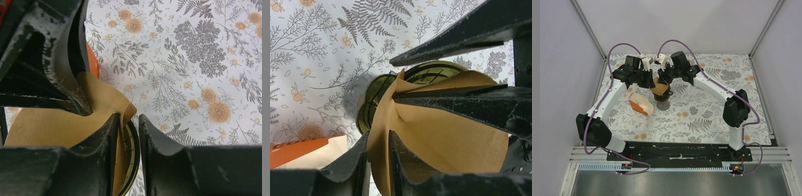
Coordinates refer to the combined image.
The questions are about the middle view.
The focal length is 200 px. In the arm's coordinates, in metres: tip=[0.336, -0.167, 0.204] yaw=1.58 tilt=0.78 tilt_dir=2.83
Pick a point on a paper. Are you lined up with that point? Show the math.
Paper: pixel (444, 135)
Where the gripper would land if lowered vertically: (379, 136)
Gap right in the picture ≈ 0.061 m
Gap up in the picture ≈ -0.006 m
Picture right, in the arm's axes = (cos(yaw), sin(yaw)) = (cos(1.58), sin(1.58)) = (-0.009, 1.000)
Picture up, in the arm's axes = (-sin(yaw), cos(yaw)) = (-1.000, -0.009)
Move = gap right × picture right + gap up × picture up = 0.061 × (-0.009, 1.000) + (-0.006) × (-1.000, -0.009) = (0.005, 0.061) m
Goal = tip + move = (0.336, -0.167) + (0.005, 0.061) = (0.341, -0.106) m
Length of the move = √(0.005² + 0.061²) = 0.061 m
Lined up (within 0.02 m)? 0.061 ≥ 0.02, so no
